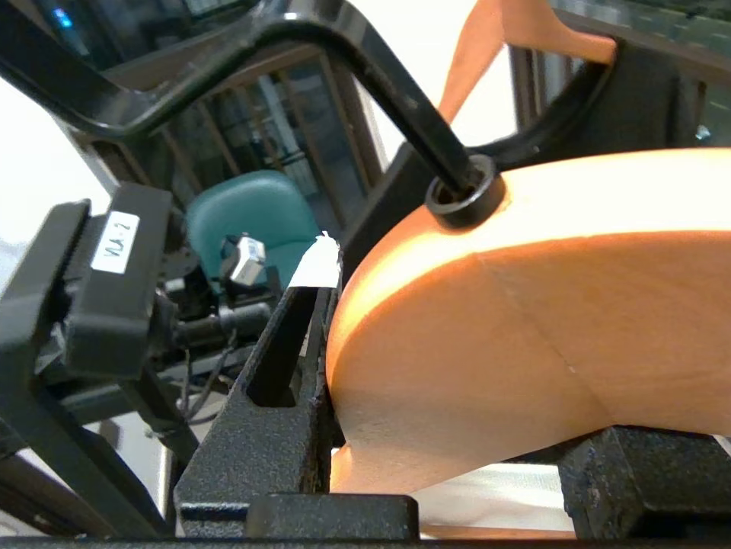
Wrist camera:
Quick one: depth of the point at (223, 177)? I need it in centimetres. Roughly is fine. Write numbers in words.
One hundred seventy centimetres
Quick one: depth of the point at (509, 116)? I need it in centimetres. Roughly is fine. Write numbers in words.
One hundred sixty-eight centimetres
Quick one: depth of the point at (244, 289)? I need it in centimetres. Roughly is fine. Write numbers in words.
Fifty-eight centimetres
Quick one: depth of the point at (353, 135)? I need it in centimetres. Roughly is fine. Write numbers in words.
One hundred seventy-six centimetres
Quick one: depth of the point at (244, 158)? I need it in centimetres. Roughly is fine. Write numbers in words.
One hundred sixty-nine centimetres
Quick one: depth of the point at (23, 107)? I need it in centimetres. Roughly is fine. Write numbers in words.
One hundred thirty-three centimetres
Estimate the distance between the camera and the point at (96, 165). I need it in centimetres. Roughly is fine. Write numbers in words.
One hundred fifty centimetres
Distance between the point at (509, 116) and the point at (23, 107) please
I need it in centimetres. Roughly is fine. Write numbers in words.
One hundred forty-four centimetres
